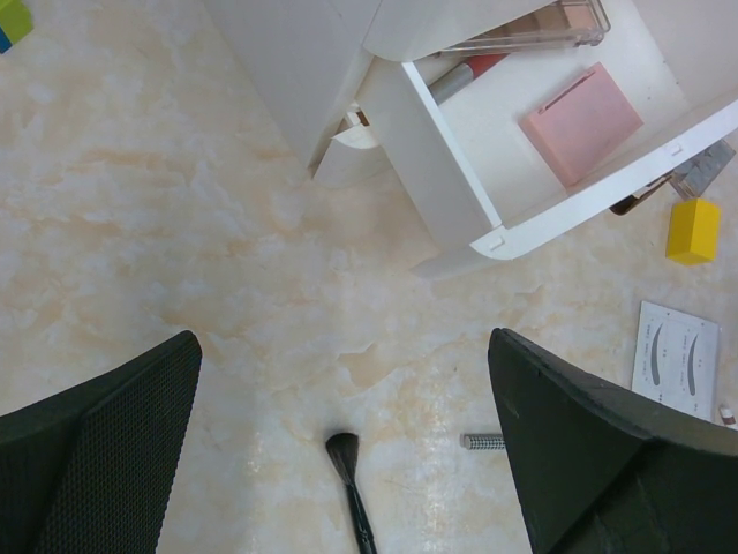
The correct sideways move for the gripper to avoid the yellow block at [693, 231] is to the left.
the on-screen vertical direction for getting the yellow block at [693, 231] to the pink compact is up
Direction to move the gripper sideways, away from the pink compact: left.
